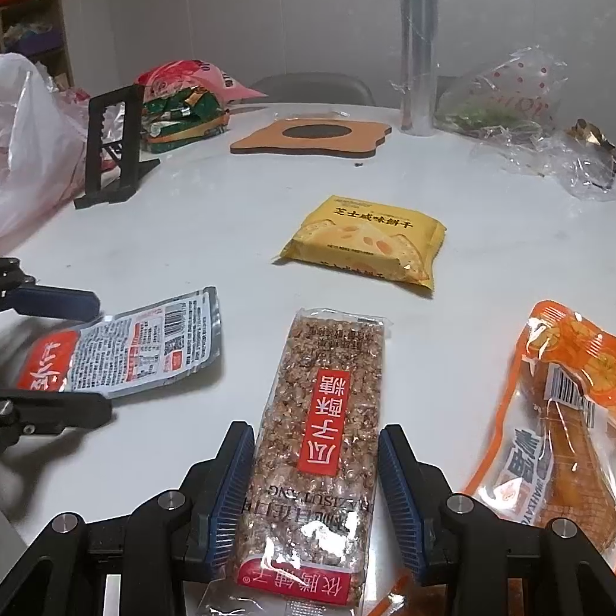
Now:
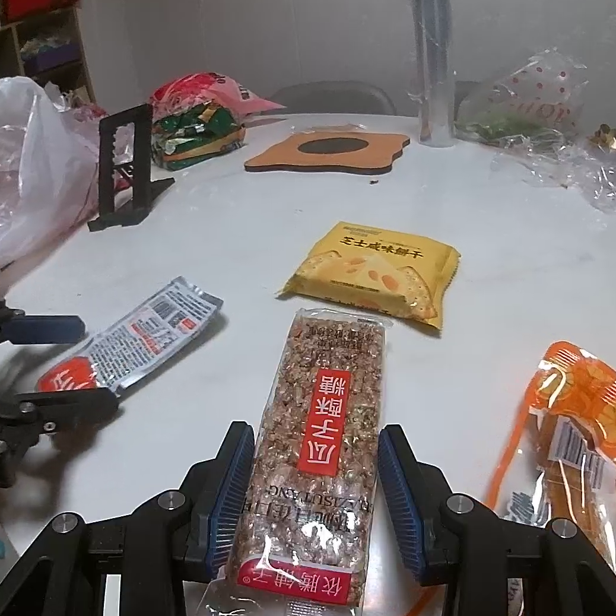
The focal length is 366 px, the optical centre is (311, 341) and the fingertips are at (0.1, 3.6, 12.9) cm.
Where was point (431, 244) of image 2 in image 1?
[420, 217]
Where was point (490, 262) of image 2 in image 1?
[474, 237]
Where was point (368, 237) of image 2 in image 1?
[360, 209]
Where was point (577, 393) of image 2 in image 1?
[563, 346]
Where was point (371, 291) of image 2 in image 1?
[367, 254]
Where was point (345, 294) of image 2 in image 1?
[341, 258]
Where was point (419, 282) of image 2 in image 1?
[411, 248]
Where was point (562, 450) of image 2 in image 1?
[557, 391]
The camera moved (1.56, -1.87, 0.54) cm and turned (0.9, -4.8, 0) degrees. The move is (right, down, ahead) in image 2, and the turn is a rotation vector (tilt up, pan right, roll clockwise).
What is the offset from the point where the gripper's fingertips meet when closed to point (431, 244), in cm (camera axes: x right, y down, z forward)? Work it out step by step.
In image 1: (420, 217)
Lens distortion: too large to triangulate
Depth by eye ≈ 21.9 cm
Right of the camera ≈ 7.7 cm
Down from the camera ≈ -6.2 cm
Offset = (right, down, depth) − fingertips = (7.7, -6.2, 21.9) − (0.1, 3.6, 12.9) = (7.6, -9.8, 9.0) cm
Would the fingertips close on that exact spot? no
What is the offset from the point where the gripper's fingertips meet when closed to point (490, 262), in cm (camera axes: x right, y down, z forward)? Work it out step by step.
In image 1: (474, 237)
Lens distortion: too large to triangulate
Depth by eye ≈ 22.8 cm
Right of the camera ≈ 12.4 cm
Down from the camera ≈ -5.5 cm
Offset = (right, down, depth) − fingertips = (12.4, -5.5, 22.8) − (0.1, 3.6, 12.9) = (12.3, -9.1, 9.9) cm
Would the fingertips close on that exact spot? no
